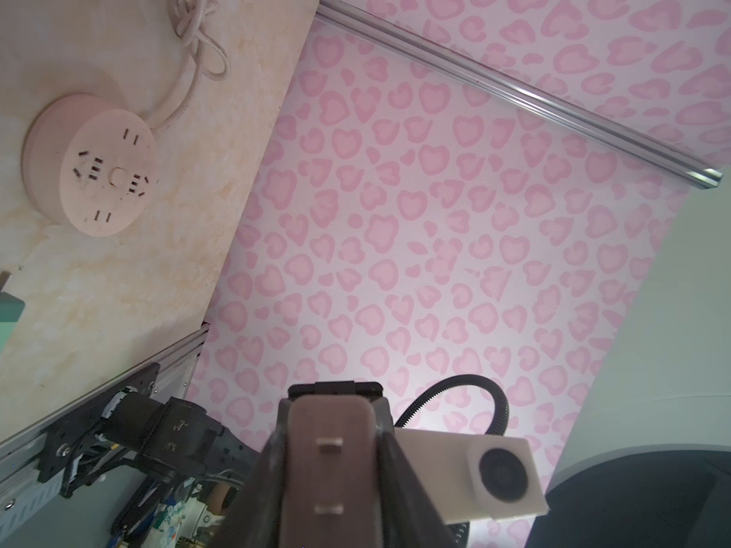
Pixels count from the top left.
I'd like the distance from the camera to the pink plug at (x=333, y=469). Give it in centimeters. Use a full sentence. The pink plug at (x=333, y=469) appears at a camera distance of 8.2 cm.
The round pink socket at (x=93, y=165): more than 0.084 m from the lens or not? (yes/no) yes
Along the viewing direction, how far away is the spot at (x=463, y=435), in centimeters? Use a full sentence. From the viewpoint of this photo, the spot at (x=463, y=435) is 18.2 cm away.
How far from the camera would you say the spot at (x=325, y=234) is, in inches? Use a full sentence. Looking through the camera, the spot at (x=325, y=234) is about 28.8 in away.
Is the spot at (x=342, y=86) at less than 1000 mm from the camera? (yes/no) yes
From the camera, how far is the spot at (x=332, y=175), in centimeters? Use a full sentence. The range from the camera to the spot at (x=332, y=175) is 72.2 cm.
